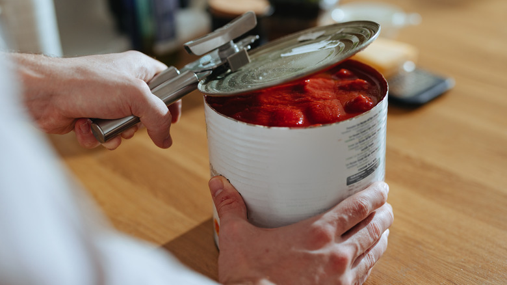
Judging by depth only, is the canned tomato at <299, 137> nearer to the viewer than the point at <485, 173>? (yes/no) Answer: yes
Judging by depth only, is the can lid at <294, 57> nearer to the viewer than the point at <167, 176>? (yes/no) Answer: yes
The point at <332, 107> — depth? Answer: 56.6 cm
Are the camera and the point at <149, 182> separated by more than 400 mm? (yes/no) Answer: yes
